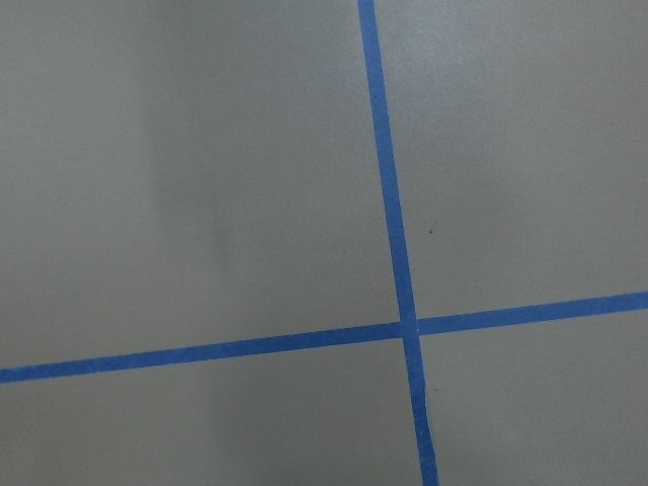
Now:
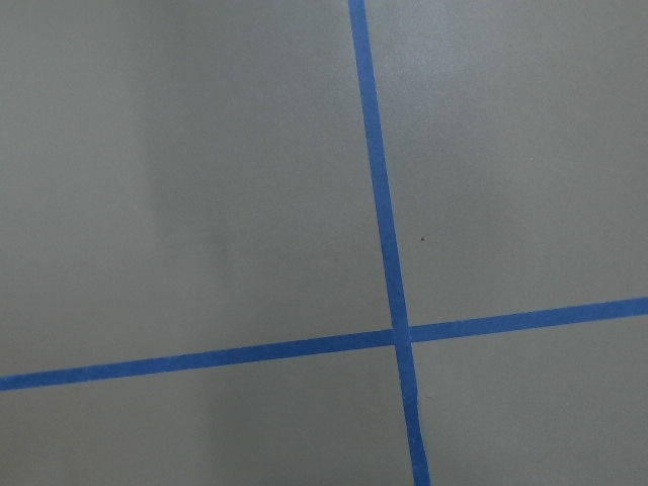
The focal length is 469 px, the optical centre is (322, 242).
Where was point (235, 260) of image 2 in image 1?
[243, 253]
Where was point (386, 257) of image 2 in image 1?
[394, 250]
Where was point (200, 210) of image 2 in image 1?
[208, 202]
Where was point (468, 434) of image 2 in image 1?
[475, 427]
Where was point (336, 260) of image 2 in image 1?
[344, 253]
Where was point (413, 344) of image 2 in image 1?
[421, 337]
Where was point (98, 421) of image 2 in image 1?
[107, 412]
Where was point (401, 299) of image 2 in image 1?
[409, 291]
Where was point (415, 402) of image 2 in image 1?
[423, 394]
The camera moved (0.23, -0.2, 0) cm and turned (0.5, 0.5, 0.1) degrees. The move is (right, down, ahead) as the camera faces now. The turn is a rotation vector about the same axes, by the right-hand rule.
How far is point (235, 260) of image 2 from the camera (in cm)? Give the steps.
In image 1: (243, 253)
Lens distortion: small
Corrected for the turn = (243, 253) rotated by (-0.5, -0.5, -0.1) degrees = (239, 257)
Disparity in x = 239 - 235 = 4 px, too small to triangulate
Depth by eye ≈ 30.7 cm
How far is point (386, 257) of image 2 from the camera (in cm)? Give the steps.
In image 1: (394, 250)
Lens distortion: small
Corrected for the turn = (394, 250) rotated by (-0.5, -0.5, -0.1) degrees = (390, 254)
Disparity in x = 390 - 386 = 4 px, too small to triangulate
Depth by eye ≈ 29.5 cm
